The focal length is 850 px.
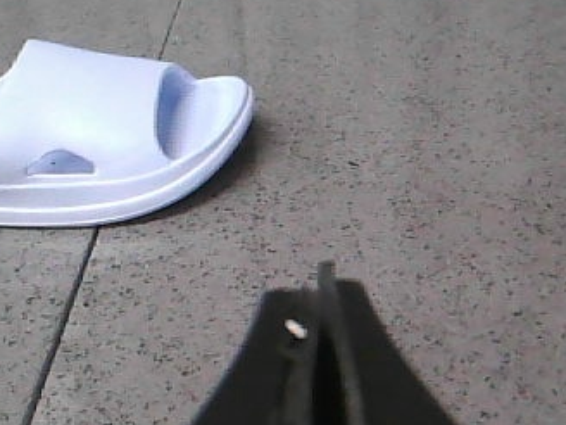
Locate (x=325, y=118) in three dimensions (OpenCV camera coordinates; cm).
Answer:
(2.4, -5.4, 48.1)

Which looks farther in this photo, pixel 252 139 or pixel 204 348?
pixel 252 139

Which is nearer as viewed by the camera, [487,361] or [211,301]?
[487,361]

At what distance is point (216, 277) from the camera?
1.255ft

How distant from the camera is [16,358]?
35.3cm

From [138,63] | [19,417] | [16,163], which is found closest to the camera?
[19,417]

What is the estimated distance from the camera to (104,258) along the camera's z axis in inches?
15.68

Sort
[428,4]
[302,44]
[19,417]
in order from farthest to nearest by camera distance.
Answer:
1. [428,4]
2. [302,44]
3. [19,417]

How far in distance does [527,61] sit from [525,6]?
0.08m

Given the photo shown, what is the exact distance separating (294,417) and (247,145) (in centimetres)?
38.5

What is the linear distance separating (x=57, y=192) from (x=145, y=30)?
0.21 metres

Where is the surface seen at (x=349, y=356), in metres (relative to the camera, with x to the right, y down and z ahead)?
(0.007, 0.015, 0.094)

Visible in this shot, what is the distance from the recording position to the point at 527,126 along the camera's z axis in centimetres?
46.2

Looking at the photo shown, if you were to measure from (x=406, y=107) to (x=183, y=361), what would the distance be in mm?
215

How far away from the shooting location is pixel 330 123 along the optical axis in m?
0.48

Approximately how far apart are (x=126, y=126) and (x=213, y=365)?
13.3 centimetres

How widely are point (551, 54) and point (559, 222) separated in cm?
17.1

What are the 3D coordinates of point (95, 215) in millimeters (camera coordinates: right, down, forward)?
(-89, 1, 409)

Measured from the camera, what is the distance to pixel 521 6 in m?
0.58

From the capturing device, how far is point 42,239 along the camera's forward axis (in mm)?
411

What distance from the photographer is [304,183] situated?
17.06 inches

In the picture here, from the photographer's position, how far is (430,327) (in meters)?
0.35
